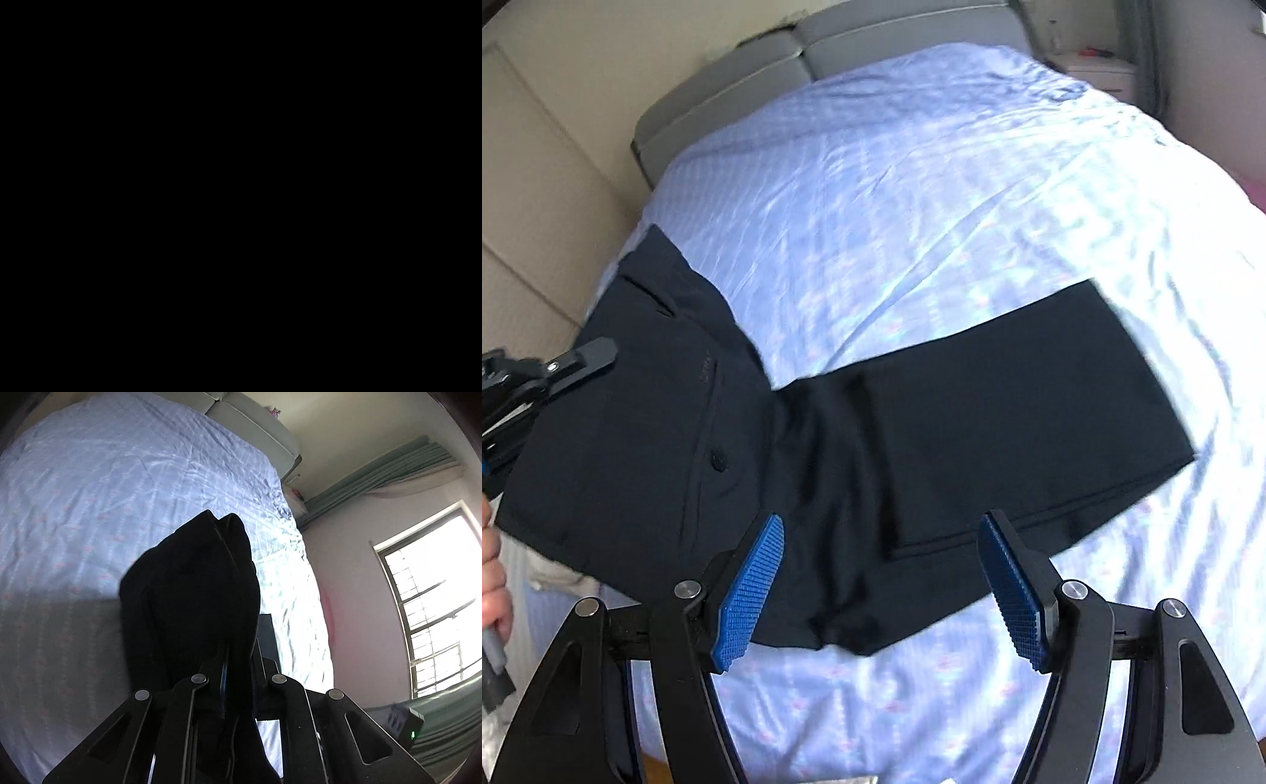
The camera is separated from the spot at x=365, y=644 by 4 feet.
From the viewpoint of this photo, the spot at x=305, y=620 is 2 feet away.
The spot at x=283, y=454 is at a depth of 4 feet.
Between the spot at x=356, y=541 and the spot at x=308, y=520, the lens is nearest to the spot at x=356, y=541.
